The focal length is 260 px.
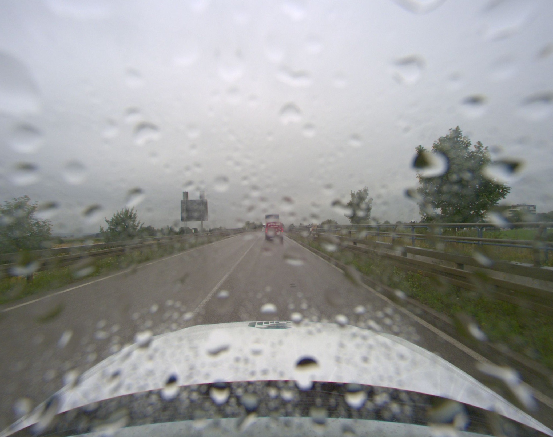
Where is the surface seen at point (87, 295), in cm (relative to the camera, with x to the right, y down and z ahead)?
(-418, 168, 549)

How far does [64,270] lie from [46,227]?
6625 mm

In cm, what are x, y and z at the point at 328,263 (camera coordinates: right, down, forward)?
(195, 173, 993)

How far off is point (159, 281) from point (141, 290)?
3.38 feet

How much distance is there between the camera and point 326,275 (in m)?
7.65

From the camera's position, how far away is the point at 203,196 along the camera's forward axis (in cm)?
2860

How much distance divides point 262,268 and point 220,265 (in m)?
1.85

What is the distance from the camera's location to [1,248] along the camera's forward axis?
10.5m

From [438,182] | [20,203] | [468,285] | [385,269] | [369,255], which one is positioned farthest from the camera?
[438,182]

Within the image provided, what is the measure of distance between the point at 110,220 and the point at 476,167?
1201 inches

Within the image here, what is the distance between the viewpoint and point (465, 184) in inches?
555

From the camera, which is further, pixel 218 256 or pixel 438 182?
pixel 438 182

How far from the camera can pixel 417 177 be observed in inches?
641

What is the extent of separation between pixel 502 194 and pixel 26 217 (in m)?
22.8

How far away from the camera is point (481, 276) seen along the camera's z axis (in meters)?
4.13

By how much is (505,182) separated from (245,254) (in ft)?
44.1

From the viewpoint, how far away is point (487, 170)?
13.7m

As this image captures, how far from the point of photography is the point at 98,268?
8.85m

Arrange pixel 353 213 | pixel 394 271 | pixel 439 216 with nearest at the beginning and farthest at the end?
pixel 394 271
pixel 439 216
pixel 353 213

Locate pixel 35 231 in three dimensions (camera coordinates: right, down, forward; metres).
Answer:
(-10.51, 0.56, 10.82)

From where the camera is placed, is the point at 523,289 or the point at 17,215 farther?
the point at 17,215

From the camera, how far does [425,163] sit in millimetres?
15136

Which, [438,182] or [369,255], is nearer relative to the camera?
[369,255]
